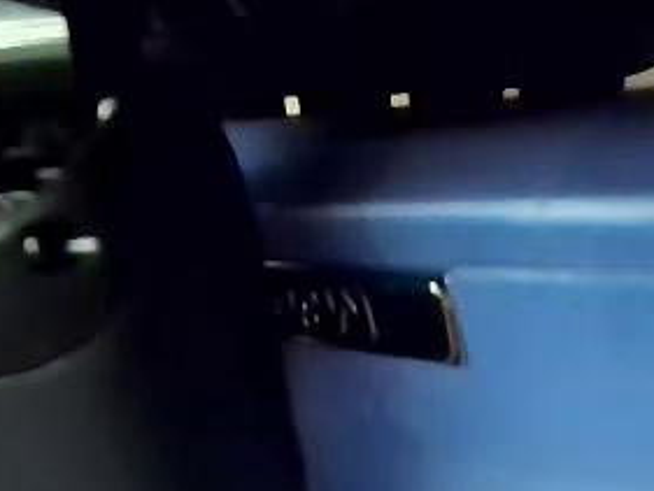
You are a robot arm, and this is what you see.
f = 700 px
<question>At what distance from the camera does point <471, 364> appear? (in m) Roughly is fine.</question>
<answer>0.06 m</answer>
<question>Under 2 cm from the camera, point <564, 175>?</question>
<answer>no</answer>
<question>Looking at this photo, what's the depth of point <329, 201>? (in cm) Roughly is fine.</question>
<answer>6 cm</answer>
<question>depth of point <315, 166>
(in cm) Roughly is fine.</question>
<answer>7 cm</answer>
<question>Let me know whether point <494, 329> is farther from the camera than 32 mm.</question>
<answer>yes</answer>
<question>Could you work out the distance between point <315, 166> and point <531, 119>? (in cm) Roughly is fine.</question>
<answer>2 cm</answer>
